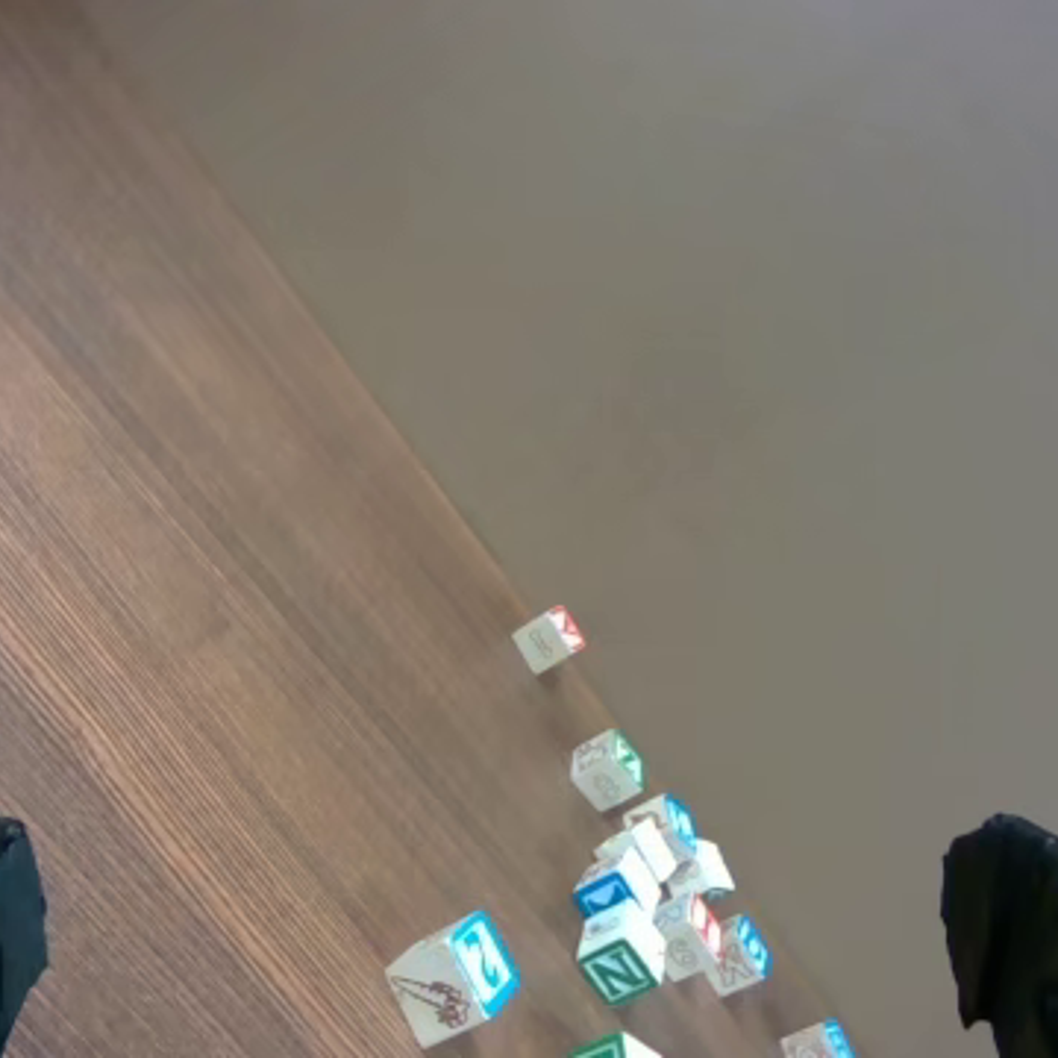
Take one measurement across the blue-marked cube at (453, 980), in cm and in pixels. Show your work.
Real size ~ 4.2 cm
Edge pixels: (400, 1007), (510, 952)
Size in the image = sqrt((510 - 400)**2 + (1007 - 952)**2) = 123 px
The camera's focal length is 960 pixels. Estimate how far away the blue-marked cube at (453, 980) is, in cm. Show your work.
Distance from the camera = focal length * real size / size in the image = 960 * 4.2 / 123 = 32.8 cm
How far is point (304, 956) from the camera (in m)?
0.307
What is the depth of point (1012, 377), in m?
0.551
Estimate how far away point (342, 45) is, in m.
0.589
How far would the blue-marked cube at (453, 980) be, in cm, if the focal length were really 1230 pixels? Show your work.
Distance from the camera = focal length * real size / size in the image = 1230 * 4.2 / 123 = 42.0 cm
